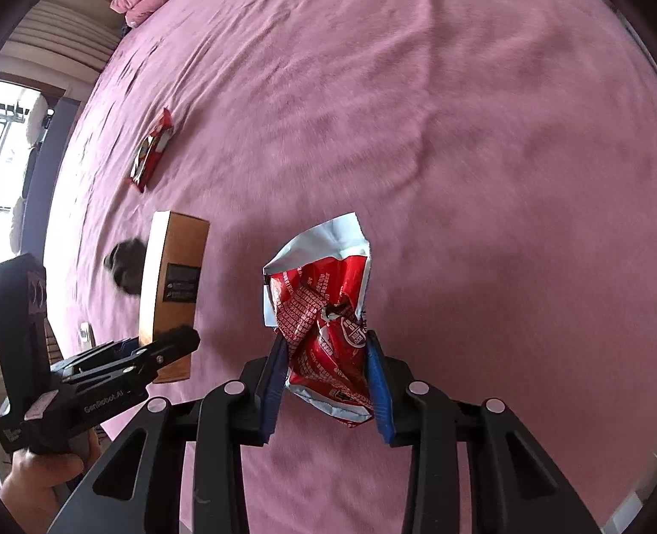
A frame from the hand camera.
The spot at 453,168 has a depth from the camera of 0.13 m.
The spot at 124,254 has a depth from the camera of 0.21 m.
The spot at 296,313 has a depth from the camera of 0.11 m.
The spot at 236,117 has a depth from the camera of 0.20 m.
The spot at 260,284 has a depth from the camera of 0.18 m.
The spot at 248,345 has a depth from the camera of 0.18 m.
